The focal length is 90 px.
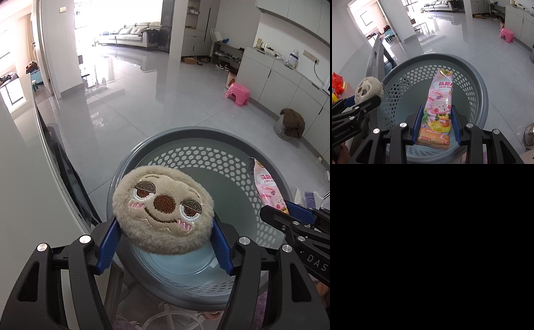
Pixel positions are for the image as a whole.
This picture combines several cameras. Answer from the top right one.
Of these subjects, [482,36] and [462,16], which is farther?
[462,16]

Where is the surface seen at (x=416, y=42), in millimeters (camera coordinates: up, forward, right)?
(943, 1970, -396)

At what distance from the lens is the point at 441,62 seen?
238mm

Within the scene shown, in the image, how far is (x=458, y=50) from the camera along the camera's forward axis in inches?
54.24

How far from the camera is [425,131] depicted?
87 millimetres

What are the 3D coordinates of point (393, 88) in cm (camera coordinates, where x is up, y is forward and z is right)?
(-1.8, 25.5, -12.0)

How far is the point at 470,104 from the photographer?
0.201 m

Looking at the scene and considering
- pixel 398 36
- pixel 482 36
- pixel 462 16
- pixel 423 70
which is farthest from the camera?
pixel 462 16

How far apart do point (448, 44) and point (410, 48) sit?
0.816 meters

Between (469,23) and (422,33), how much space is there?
135.2 centimetres

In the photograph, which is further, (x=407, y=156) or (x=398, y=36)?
(x=398, y=36)

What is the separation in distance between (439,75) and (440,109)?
0.196 feet

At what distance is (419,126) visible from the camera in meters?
0.089

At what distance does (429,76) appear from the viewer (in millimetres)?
287

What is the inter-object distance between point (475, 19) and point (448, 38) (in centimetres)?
165.9

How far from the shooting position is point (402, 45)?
2139 mm

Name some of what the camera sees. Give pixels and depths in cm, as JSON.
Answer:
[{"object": "plush toy", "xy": [368, 90], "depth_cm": 12.3}, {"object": "basket", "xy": [409, 81], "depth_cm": 29.0}, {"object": "snack packet", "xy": [439, 105], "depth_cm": 11.3}]

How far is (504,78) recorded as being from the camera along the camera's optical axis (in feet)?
2.825
